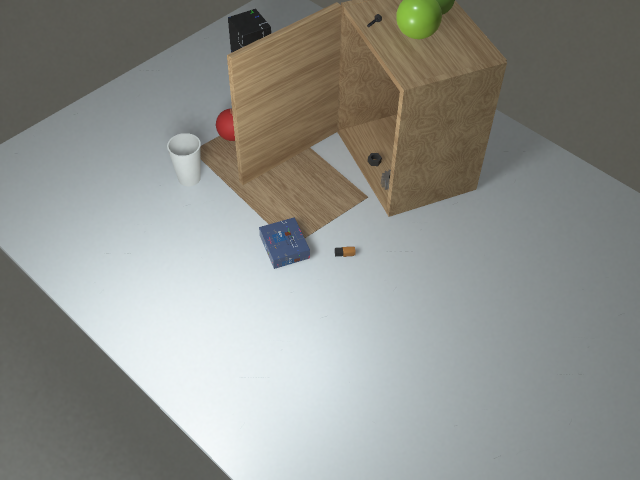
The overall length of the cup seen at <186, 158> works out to 0.1 metres.
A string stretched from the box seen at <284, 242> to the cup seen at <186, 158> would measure 0.3 metres.
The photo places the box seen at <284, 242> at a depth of 1.5 metres.
